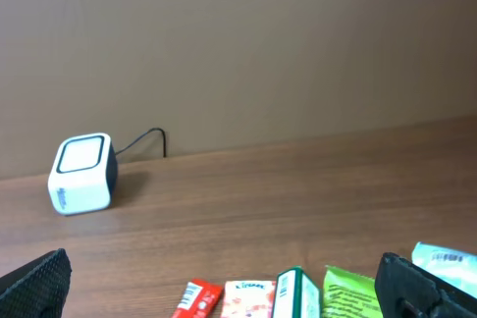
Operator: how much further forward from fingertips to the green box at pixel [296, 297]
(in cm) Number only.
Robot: 10.5
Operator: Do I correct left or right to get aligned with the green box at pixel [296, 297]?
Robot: right
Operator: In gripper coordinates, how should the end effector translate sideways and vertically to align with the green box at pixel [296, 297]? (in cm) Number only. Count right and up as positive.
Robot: (5.7, -13.6)
